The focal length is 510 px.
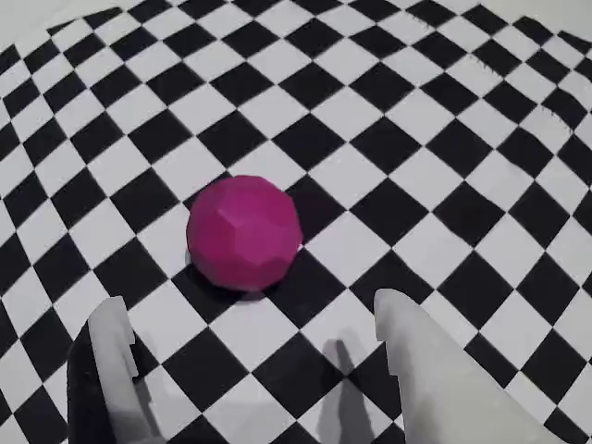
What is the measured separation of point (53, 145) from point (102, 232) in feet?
0.17

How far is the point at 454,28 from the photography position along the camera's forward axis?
221mm

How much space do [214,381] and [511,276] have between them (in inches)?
4.02

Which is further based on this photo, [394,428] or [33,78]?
[33,78]

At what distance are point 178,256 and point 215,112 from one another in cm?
6.1

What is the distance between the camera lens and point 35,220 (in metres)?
0.16

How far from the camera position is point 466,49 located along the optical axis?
213mm

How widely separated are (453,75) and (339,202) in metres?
0.08

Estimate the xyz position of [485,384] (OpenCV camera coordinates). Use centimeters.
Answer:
(2.5, 2.8, 7.7)

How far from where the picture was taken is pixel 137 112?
0.19 m

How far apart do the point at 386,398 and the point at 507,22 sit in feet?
0.63

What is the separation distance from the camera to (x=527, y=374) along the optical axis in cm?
14.6

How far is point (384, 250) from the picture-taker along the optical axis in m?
0.16

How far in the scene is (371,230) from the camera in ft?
0.55

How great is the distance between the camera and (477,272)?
161 mm

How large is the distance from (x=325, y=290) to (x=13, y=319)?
0.11 meters

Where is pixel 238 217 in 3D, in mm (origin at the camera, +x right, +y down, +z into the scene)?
(-25, 0, 131)

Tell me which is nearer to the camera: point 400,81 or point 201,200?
point 201,200

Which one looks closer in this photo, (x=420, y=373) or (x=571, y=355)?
(x=420, y=373)

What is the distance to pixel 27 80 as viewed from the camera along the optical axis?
0.20m

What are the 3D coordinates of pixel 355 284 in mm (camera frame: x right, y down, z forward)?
(7, 21, 158)

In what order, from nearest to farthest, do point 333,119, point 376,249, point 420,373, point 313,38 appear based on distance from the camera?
1. point 420,373
2. point 376,249
3. point 333,119
4. point 313,38

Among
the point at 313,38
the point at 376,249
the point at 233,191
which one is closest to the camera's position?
the point at 233,191
